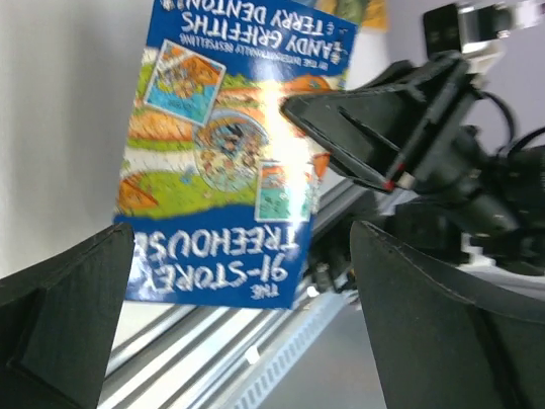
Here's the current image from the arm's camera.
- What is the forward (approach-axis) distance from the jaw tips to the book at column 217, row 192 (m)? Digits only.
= 0.065
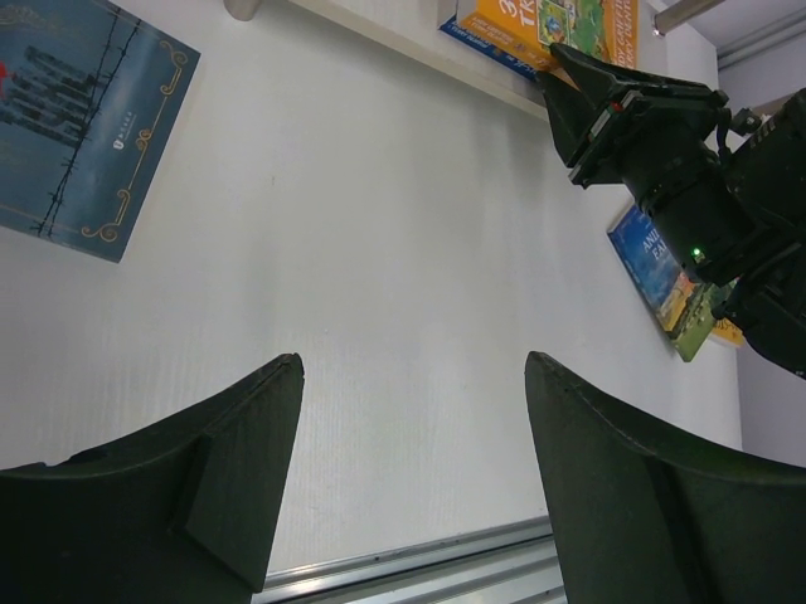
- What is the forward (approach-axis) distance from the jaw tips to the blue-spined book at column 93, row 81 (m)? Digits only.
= 0.193
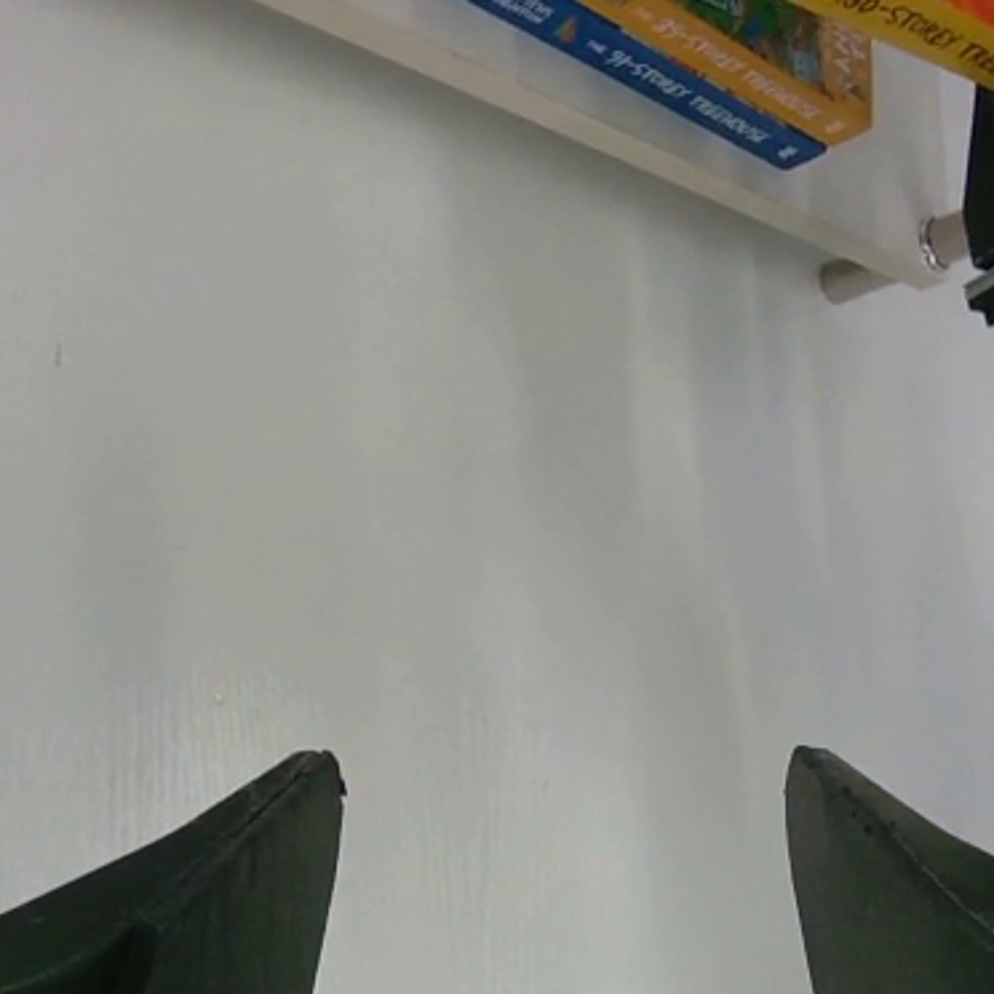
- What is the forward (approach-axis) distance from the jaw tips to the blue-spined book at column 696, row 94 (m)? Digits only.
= 0.345
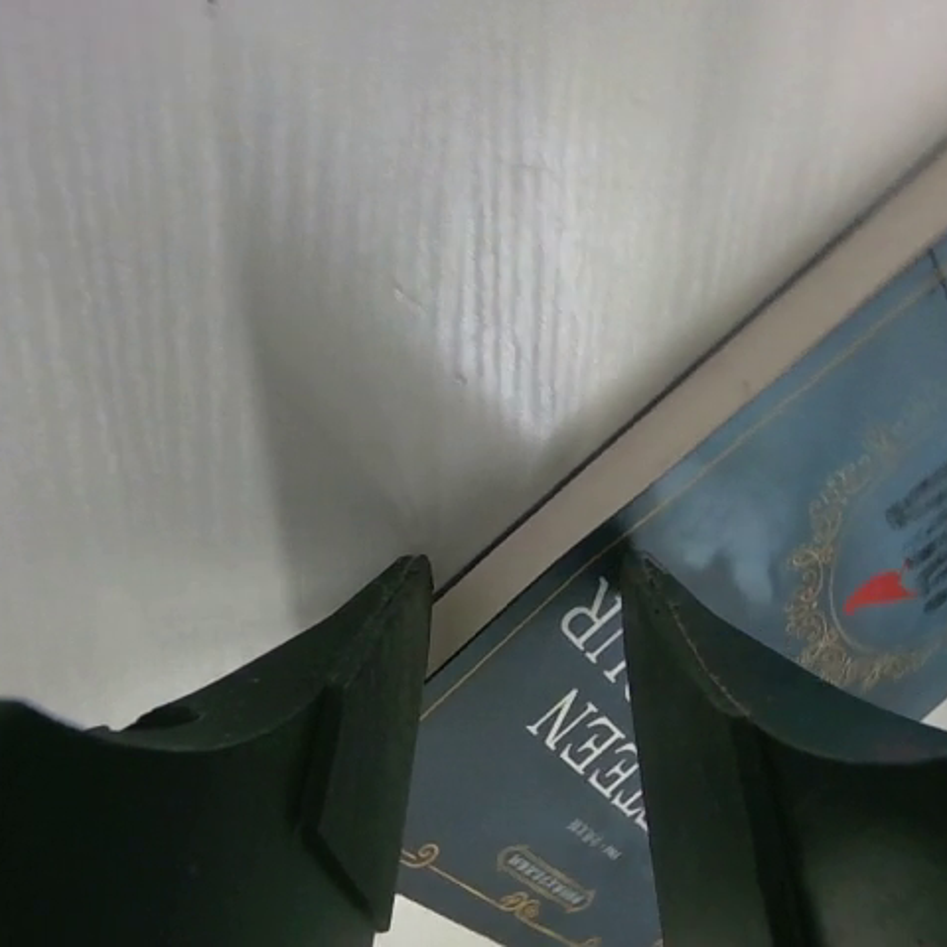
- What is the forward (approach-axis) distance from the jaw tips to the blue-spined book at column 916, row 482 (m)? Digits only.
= 0.027
